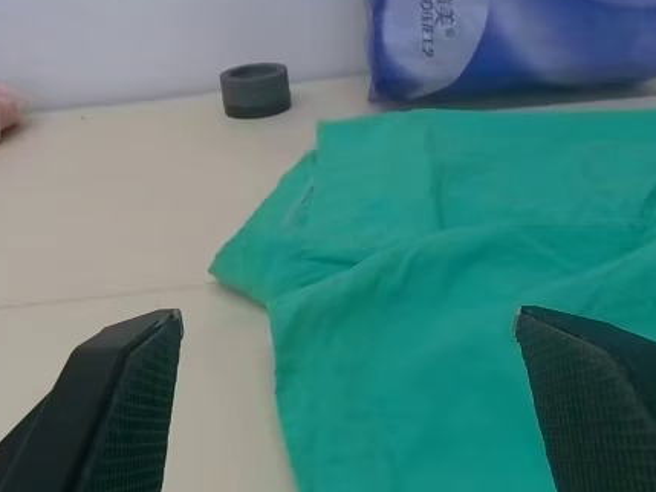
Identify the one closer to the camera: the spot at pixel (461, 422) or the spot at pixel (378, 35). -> spot at pixel (461, 422)
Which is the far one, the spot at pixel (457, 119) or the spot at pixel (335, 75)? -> spot at pixel (335, 75)
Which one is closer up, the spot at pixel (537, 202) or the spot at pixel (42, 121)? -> spot at pixel (537, 202)
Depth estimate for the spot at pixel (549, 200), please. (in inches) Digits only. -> 12.7
